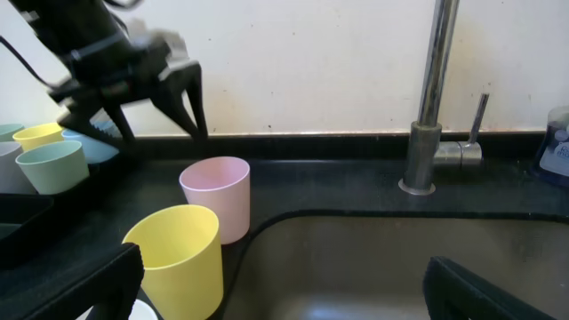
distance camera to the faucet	34.3 cm
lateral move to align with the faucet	right: 16.3 cm
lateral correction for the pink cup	left
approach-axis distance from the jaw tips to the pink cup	14.6 cm
